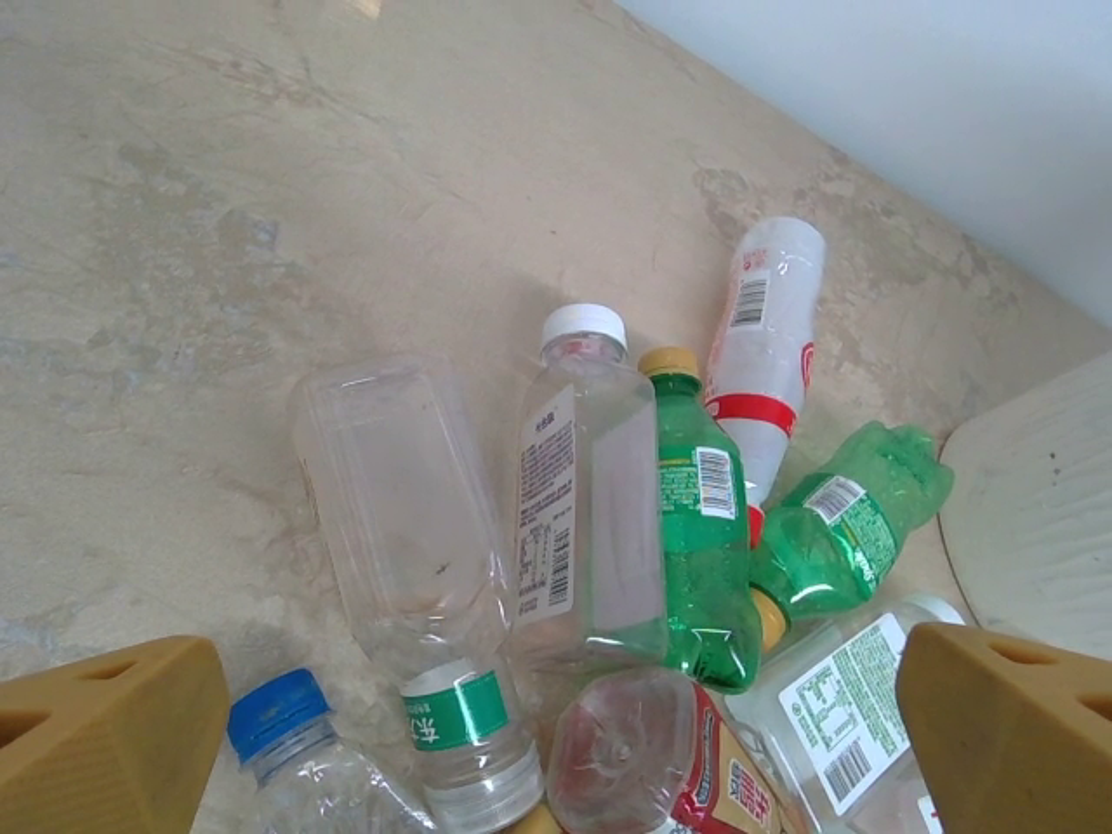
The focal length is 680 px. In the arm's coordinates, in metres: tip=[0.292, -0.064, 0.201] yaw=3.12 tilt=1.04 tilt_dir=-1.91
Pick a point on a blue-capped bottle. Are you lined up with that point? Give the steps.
Blue-capped bottle: at (318, 786)
Where the gripper would land if lowered vertically: (322, 727)
Error right in the image ≈ 0.001 m
Error up in the image ≈ -0.017 m
Image right, in the arm's axes = (cos(yaw), sin(yaw)) = (cos(3.12), sin(3.12)) = (-1.000, 0.022)
Image up, in the arm's axes = (-sin(yaw), cos(yaw)) = (-0.022, -1.000)
Move = error right × image right + error up × image up = 0.001 × (-1.000, 0.022) + (-0.017) × (-0.022, -1.000) = (-0.001, 0.017) m
Goal = tip + move = (0.292, -0.064) + (-0.001, 0.017) = (0.291, -0.047) m
Length of the move = √((-0.001)² + 0.017²) = 0.017 m
Lined up (within 0.02 m)? 0.017 < 0.02, so yes
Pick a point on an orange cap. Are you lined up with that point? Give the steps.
Orange cap: at (662, 360)
Where the gripper would land if lowered vertically: (322, 727)
Error right in the image ≈ 0.134 m
Error up in the image ≈ 0.170 m
Image right, in the arm's axes = (cos(yaw), sin(yaw)) = (cos(3.12), sin(3.12)) = (-1.000, 0.022)
Image up, in the arm's axes = (-sin(yaw), cos(yaw)) = (-0.022, -1.000)
Move = error right × image right + error up × image up = 0.134 × (-1.000, 0.022) + 0.170 × (-0.022, -1.000) = (-0.138, -0.167) m
Goal = tip + move = (0.292, -0.064) + (-0.138, -0.167) = (0.154, -0.231) m
Length of the move = √((-0.138)² + (-0.167)²) = 0.217 m
Lined up (within 0.02 m)? 0.217 ≥ 0.02, so no
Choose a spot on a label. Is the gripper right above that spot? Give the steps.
Label: at (843, 713)
Where the gripper would land if lowered vertically: (322, 727)
Error right in the image ≈ 0.221 m
Error up in the image ≈ 0.013 m
Image right, in the arm's axes = (cos(yaw), sin(yaw)) = (cos(3.12), sin(3.12)) = (-1.000, 0.022)
Image up, in the arm's axes = (-sin(yaw), cos(yaw)) = (-0.022, -1.000)
Move = error right × image right + error up × image up = 0.221 × (-1.000, 0.022) + 0.013 × (-0.022, -1.000) = (-0.221, -0.008) m
Goal = tip + move = (0.292, -0.064) + (-0.221, -0.008) = (0.071, -0.072) m
Length of the move = √((-0.221)² + (-0.008)²) = 0.221 m
Lined up (within 0.02 m)? 0.221 ≥ 0.02, so no
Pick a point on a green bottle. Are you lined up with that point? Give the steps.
Green bottle: at (713, 612)
Where the gripper would land if lowered vertically: (322, 727)
Error right in the image ≈ 0.140 m
Error up in the image ≈ 0.046 m
Image right, in the arm's axes = (cos(yaw), sin(yaw)) = (cos(3.12), sin(3.12)) = (-1.000, 0.022)
Image up, in the arm's axes = (-sin(yaw), cos(yaw)) = (-0.022, -1.000)
Move = error right × image right + error up × image up = 0.140 × (-1.000, 0.022) + 0.046 × (-0.022, -1.000) = (-0.141, -0.043) m
Goal = tip + move = (0.292, -0.064) + (-0.141, -0.043) = (0.151, -0.107) m
Length of the move = √((-0.141)² + (-0.043)²) = 0.147 m
Lined up (within 0.02 m)? 0.147 ≥ 0.02, so no
